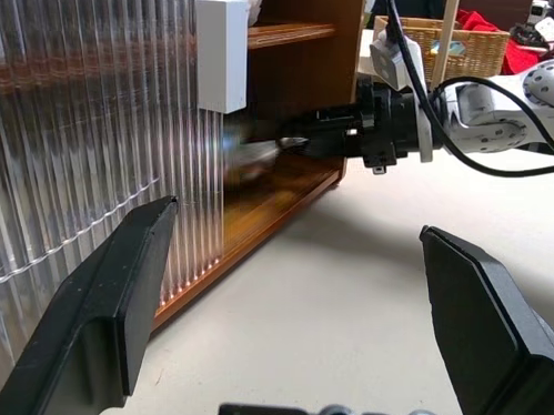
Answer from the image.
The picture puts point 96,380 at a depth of 7.1 cm.
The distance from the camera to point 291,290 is 32.4 cm.
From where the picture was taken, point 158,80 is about 21.5 cm away.
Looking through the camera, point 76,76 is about 17.5 cm away.
